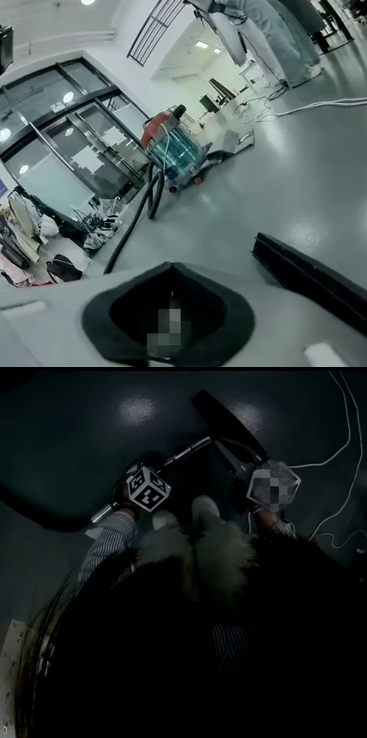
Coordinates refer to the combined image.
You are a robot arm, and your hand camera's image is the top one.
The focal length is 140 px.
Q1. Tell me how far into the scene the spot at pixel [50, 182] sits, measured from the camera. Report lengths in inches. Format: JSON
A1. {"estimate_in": 79.1}

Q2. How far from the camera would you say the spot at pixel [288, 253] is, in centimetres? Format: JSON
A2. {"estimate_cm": 16.4}

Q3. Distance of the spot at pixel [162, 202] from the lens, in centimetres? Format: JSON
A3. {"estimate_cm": 104.6}

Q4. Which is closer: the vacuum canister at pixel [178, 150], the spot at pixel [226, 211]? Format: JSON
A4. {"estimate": "spot at pixel [226, 211]"}

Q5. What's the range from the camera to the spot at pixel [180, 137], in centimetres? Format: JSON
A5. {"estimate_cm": 79.1}

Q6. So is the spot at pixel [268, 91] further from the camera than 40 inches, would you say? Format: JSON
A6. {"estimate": true}

